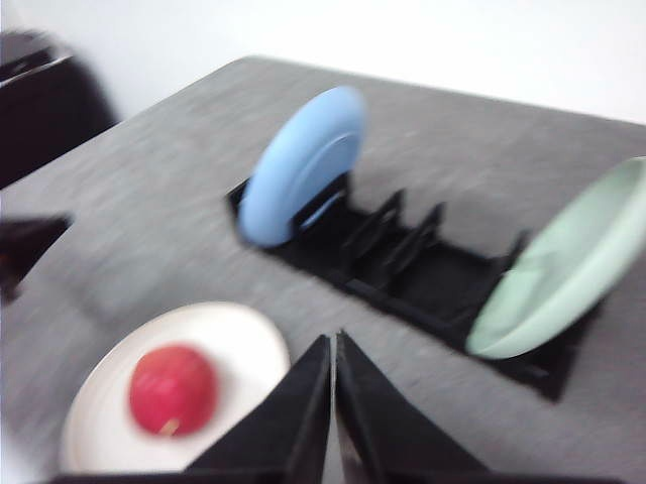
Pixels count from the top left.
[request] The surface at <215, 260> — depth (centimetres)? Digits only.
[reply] 58.4
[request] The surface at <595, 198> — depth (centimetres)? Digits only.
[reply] 41.9
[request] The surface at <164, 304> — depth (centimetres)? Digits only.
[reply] 54.1
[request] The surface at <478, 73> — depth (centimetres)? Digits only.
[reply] 77.8
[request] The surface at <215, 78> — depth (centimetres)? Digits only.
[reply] 101.5
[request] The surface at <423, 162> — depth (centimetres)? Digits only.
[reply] 67.7
